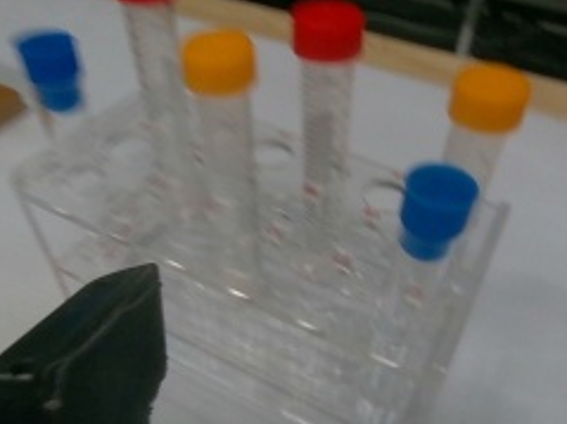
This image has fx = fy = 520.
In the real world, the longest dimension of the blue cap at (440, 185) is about 0.02 metres.
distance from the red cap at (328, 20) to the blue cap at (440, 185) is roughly 0.06 metres
